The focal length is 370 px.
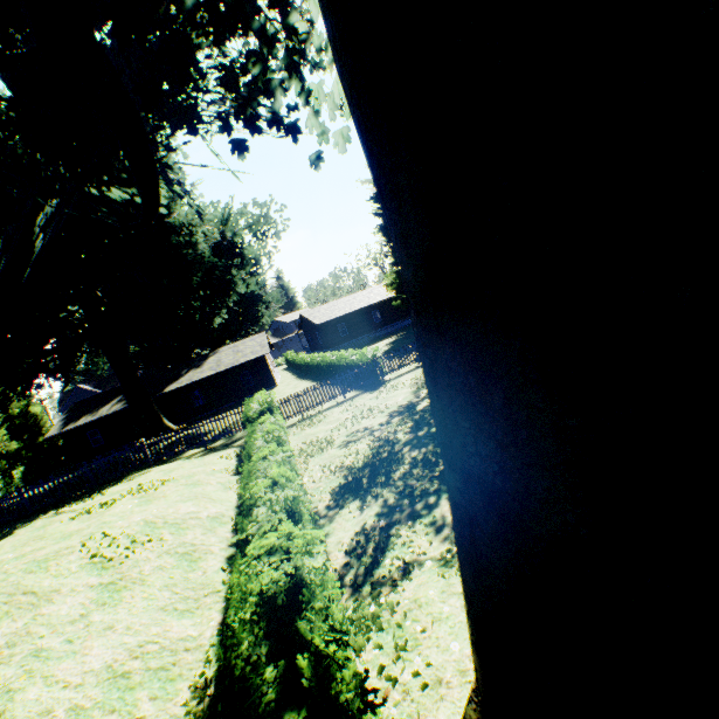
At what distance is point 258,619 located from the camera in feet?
12.8

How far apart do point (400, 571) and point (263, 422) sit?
343 inches

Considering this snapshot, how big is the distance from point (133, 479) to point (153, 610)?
9.73 metres

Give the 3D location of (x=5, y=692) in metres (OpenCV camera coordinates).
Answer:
(-4.80, 4.52, 5.01)

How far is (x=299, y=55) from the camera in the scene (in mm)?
7340

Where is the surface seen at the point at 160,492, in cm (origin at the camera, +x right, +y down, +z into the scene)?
(-607, 409, 1137)

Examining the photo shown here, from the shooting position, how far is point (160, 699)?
16.9 feet

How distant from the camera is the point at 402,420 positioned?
13.3m

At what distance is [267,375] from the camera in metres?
37.9

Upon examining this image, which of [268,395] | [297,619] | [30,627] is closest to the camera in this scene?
[297,619]

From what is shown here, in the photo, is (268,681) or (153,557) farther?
(153,557)

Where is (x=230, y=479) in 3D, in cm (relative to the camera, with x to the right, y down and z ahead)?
(-432, 407, 1256)

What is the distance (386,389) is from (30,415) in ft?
154

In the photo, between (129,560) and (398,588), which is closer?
(398,588)

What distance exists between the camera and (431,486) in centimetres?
833

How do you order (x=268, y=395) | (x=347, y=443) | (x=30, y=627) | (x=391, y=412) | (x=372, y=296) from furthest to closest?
(x=372, y=296)
(x=268, y=395)
(x=391, y=412)
(x=347, y=443)
(x=30, y=627)

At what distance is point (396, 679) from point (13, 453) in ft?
147

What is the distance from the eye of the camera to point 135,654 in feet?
19.1

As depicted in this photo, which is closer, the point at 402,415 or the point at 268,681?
the point at 268,681

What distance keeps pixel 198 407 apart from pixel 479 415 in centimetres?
3948

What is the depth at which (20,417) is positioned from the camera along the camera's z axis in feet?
135

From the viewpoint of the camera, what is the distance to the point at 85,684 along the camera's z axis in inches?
207

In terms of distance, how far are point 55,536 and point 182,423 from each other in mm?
29005
